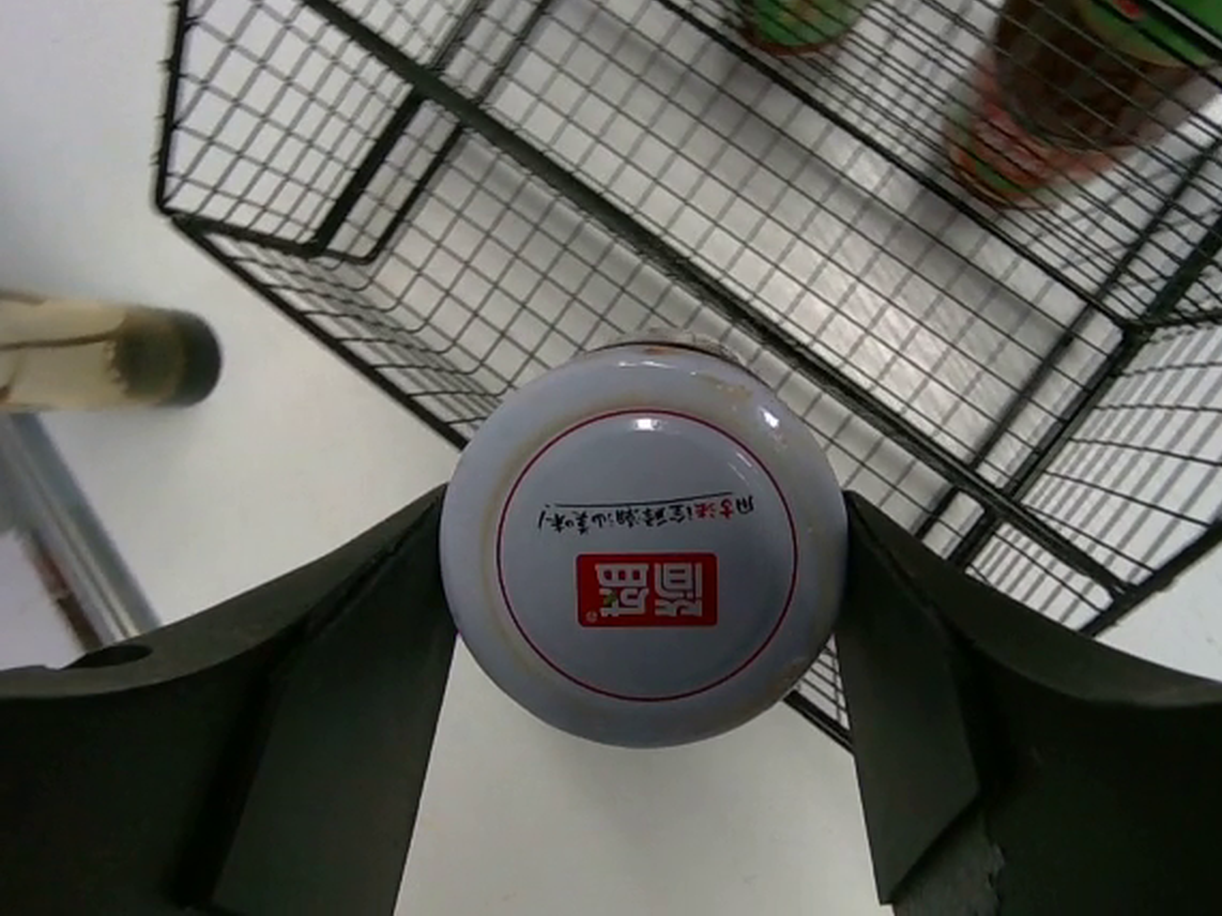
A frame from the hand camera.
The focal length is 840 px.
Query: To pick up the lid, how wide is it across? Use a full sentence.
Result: A gripper closing on the lid needs an opening of about 60 mm.
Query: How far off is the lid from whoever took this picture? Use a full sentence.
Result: From where the picture was taken, the lid is about 120 mm away.
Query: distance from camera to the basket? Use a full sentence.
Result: The range from the camera to the basket is 186 mm.
